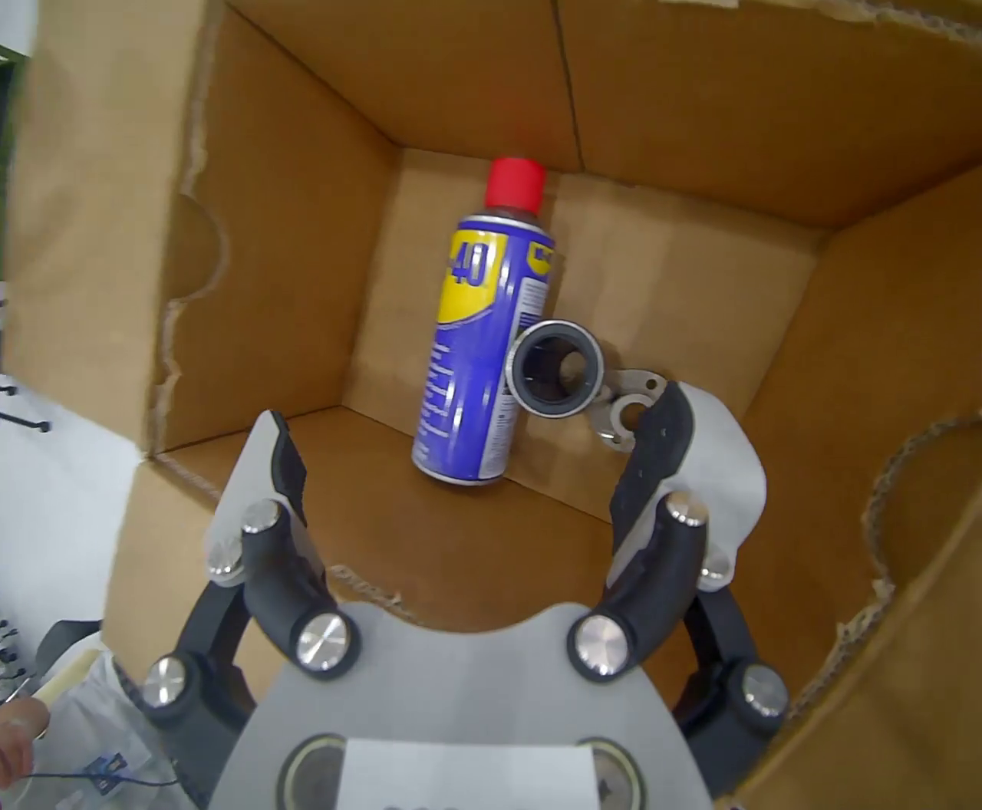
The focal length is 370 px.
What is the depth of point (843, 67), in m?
0.092
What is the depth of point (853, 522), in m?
0.110
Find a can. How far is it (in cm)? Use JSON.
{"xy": [495, 279], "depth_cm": 20.0}
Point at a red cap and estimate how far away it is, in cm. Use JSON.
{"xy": [516, 181], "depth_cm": 20.7}
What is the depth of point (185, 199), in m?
0.160
